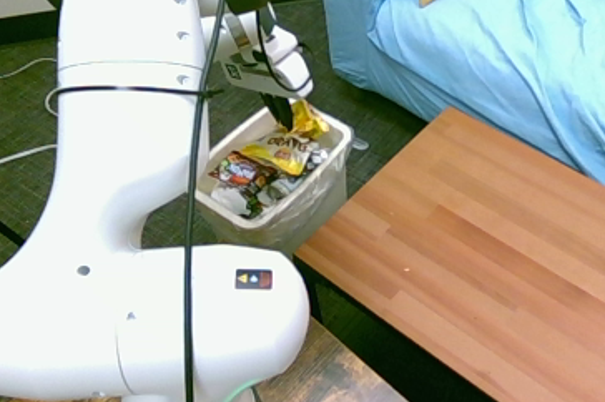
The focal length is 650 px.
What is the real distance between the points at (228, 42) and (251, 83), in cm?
21.4
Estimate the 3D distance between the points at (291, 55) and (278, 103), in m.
0.125
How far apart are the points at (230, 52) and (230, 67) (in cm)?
21.0
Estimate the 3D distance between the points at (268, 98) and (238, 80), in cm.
6.8
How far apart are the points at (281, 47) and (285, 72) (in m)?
0.041
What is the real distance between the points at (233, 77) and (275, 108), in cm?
9.9
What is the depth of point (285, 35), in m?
1.097
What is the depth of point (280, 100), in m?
1.186
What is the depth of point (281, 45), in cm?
108.0
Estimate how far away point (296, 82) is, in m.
1.101
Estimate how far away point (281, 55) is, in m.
1.078
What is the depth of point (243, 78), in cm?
119.5
